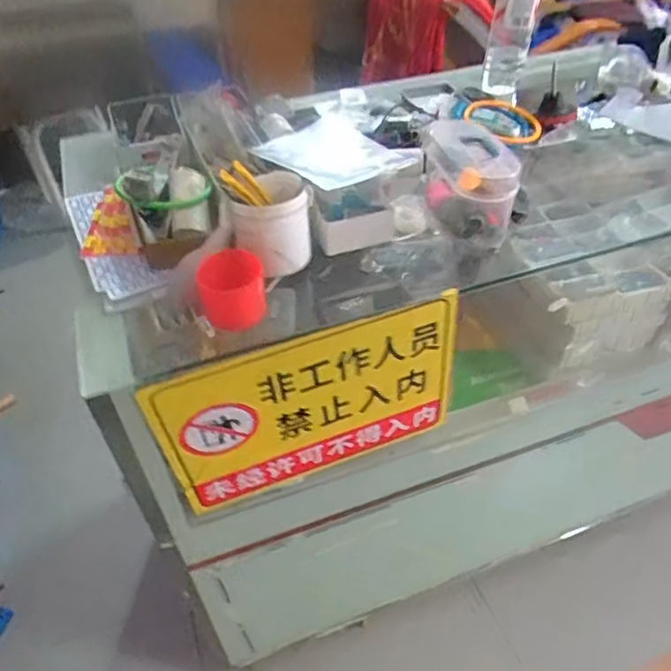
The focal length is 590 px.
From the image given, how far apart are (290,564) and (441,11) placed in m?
1.28

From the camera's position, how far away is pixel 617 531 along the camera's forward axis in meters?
1.29

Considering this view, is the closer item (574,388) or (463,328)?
(574,388)

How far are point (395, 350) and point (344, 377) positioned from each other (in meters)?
0.06

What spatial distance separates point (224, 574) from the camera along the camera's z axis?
34.08 inches

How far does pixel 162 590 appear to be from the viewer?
1.24m

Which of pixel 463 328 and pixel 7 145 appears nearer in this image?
pixel 463 328

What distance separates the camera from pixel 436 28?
4.887 feet

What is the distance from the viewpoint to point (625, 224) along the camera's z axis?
3.116 feet

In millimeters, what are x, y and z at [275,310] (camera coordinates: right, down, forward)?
(-90, -37, 875)

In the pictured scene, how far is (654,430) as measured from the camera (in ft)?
3.56

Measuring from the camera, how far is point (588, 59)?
1.05 m

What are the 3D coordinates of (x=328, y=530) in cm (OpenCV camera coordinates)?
(-1.0, 29.4, 89.1)

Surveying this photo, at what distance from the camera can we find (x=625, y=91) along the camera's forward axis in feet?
3.06

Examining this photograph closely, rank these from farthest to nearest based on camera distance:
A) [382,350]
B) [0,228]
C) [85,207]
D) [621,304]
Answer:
[0,228] > [621,304] > [85,207] > [382,350]

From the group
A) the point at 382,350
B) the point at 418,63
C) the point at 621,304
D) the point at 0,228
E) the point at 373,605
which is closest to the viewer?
the point at 382,350

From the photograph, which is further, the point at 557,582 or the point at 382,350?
the point at 557,582

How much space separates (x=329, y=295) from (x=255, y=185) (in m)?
0.29

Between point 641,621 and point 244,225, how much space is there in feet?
4.13

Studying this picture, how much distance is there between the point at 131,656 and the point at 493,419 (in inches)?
34.97

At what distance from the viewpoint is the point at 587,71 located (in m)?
1.09

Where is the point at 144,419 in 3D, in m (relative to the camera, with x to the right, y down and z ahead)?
(-0.191, 0.084, 0.591)

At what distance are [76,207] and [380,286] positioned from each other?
452 mm
